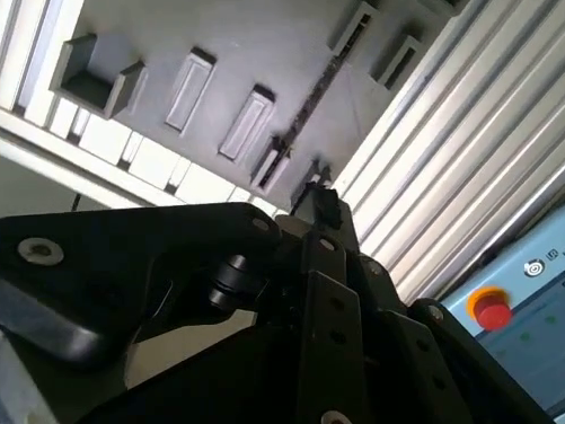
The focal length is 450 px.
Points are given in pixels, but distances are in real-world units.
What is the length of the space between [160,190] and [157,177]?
0.037 feet

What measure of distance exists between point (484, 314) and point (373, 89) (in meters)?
0.204

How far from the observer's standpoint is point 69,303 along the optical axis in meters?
0.070

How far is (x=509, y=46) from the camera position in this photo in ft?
1.016

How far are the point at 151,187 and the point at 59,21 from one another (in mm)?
128

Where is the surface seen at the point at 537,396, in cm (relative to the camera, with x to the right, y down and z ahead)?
(26.3, 19.0, 43.4)

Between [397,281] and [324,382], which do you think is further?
[397,281]

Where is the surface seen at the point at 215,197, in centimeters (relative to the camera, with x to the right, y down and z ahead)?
(-5.4, -1.1, 36.8)

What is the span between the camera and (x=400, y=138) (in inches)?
13.44

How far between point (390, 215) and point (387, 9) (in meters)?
0.159

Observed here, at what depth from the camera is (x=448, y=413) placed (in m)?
0.072

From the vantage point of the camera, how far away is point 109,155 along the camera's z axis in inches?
13.77

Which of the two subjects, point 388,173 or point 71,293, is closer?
point 71,293

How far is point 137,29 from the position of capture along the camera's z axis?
11.89 inches

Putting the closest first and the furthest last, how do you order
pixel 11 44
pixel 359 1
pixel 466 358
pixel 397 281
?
pixel 466 358, pixel 359 1, pixel 11 44, pixel 397 281

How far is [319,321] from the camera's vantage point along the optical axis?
0.277 ft

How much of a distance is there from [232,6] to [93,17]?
3.59 inches

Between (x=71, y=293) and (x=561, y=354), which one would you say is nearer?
(x=71, y=293)

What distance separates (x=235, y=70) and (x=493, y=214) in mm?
242

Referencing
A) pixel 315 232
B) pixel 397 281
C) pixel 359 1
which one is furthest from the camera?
pixel 397 281

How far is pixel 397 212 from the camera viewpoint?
1.217ft

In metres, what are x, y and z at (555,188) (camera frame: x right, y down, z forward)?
(0.227, -0.019, 0.359)

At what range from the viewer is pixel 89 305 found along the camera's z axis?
71 millimetres
